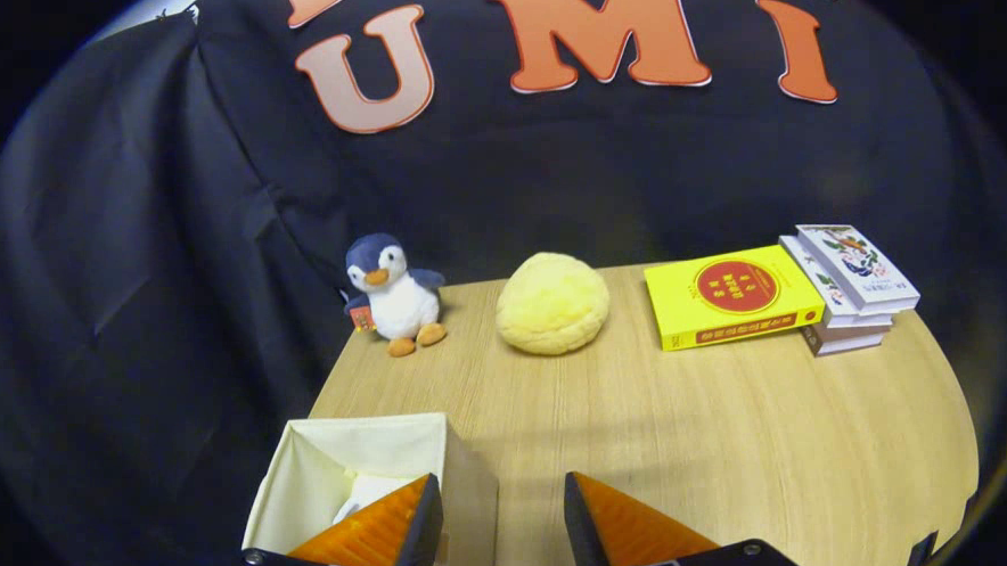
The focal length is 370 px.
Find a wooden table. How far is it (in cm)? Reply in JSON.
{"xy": [726, 440], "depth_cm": 37.5}
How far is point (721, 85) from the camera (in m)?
0.427
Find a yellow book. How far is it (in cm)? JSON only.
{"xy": [731, 297], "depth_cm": 47.7}
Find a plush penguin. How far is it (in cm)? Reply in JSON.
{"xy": [393, 294], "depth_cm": 59.4}
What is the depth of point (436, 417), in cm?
30.9
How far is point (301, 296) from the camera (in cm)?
91.7
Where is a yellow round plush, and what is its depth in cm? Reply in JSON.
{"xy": [553, 303], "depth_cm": 49.5}
